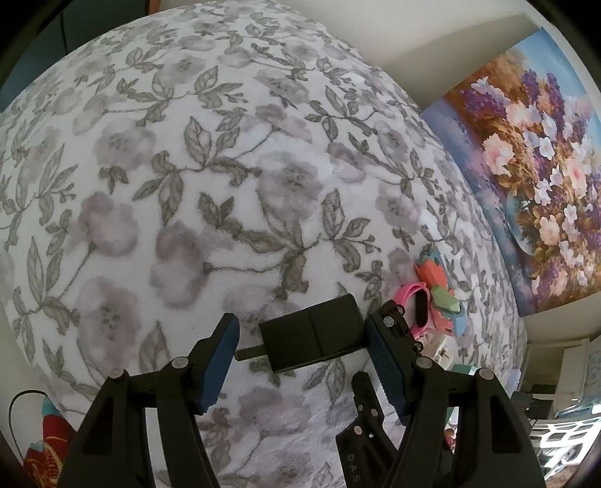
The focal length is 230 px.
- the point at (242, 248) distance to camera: 175 mm
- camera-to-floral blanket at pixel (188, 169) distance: 168 mm
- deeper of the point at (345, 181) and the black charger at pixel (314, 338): the point at (345, 181)
